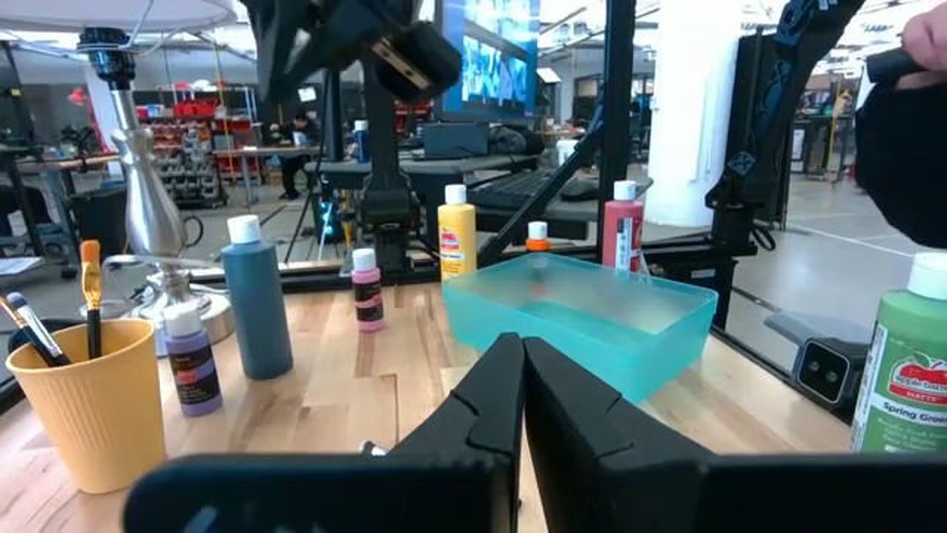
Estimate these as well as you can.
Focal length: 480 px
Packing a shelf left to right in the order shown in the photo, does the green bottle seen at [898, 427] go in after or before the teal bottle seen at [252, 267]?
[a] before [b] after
b
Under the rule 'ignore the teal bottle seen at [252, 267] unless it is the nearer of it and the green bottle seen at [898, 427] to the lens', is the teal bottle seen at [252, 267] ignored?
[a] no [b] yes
b
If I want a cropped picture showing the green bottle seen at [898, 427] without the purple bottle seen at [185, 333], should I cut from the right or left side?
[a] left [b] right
a
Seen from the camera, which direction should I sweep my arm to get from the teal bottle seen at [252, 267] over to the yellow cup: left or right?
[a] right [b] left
b
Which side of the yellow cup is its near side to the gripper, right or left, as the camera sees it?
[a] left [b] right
b
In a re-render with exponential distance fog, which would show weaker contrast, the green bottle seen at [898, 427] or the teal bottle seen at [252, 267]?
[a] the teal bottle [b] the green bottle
a
